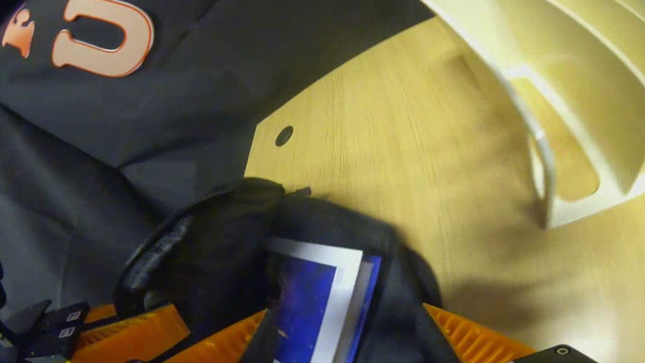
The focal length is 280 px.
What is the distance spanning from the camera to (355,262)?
0.785 feet

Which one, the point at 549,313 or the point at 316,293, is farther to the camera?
the point at 316,293

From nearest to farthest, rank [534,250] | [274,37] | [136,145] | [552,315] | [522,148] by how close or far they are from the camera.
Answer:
1. [552,315]
2. [534,250]
3. [522,148]
4. [274,37]
5. [136,145]

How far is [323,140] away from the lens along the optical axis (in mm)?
474

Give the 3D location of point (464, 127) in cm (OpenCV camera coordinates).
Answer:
(16.4, -7.5, 28.0)

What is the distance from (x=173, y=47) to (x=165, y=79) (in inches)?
4.34

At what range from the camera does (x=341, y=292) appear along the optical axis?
234 mm

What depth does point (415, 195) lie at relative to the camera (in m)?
0.29

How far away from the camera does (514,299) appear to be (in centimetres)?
16.2

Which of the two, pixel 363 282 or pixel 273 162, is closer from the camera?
pixel 363 282

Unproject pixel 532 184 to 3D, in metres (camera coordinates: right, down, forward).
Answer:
(0.193, -0.003, 0.195)

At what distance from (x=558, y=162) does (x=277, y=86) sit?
593 mm

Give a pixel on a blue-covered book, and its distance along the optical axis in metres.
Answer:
[316,320], 0.237 metres

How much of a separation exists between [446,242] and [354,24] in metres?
0.48

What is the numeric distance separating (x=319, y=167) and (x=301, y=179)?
0.04 metres

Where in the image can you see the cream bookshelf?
(578, 96)

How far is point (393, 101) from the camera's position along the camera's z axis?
39.2cm

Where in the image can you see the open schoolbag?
(215,248)

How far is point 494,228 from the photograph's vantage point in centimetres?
20.7

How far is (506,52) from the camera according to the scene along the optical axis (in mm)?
232
